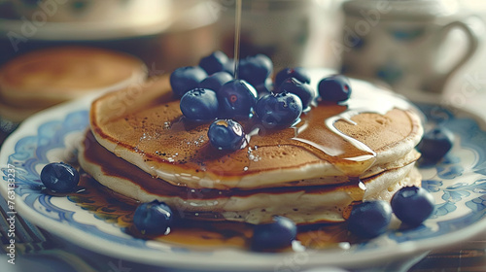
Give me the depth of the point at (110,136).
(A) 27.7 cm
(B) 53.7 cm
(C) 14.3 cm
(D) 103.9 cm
A
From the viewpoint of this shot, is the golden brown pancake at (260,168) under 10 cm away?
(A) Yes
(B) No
B
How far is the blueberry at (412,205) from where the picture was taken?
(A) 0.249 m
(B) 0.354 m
A
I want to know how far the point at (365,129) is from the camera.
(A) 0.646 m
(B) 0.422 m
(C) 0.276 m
C
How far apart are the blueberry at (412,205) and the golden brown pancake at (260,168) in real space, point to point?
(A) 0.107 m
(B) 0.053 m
B
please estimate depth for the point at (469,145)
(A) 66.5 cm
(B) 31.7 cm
B
